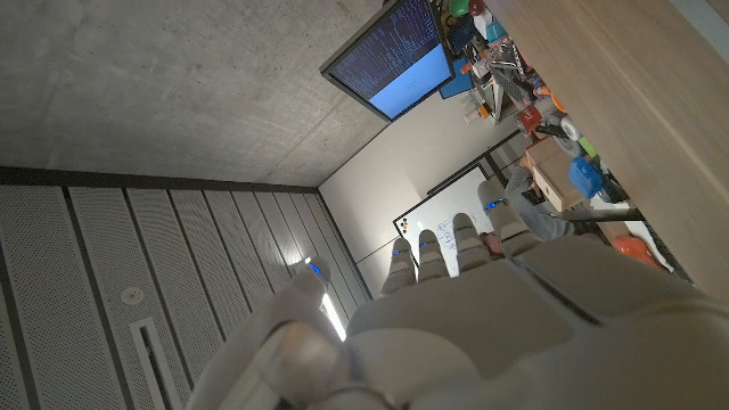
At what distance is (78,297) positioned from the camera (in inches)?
39.30

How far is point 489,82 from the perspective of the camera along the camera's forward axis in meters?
1.336

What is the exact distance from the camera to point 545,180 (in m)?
0.860

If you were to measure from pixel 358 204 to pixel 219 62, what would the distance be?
172.0cm

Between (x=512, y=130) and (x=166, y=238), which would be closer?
(x=166, y=238)

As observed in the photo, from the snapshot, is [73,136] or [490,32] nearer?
[490,32]

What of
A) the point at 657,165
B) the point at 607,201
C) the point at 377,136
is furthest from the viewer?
the point at 377,136

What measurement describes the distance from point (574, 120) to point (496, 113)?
4.937 ft

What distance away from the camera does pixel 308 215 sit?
8.026 ft

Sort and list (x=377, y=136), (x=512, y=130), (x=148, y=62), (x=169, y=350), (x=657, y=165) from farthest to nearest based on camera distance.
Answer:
(x=377, y=136) > (x=512, y=130) > (x=169, y=350) > (x=148, y=62) > (x=657, y=165)

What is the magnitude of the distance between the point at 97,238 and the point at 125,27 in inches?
32.93

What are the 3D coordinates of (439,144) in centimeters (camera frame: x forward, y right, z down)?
(225.5, 65.5, -60.5)

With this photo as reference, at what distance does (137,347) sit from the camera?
1.058 meters

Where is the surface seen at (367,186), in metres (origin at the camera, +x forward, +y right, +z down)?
(2.587, 0.016, -0.296)

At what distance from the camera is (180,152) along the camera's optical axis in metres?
1.405

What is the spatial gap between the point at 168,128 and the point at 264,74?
0.530 metres

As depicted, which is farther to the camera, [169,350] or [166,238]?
[166,238]

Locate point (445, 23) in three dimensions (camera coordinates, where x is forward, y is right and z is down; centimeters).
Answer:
(98.1, 31.2, -69.4)

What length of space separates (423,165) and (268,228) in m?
1.436

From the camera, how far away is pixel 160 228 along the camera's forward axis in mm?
1355

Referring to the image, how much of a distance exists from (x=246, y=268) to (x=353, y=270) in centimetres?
115.1

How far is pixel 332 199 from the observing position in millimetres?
2775

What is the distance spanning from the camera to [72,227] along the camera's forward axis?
3.567 feet
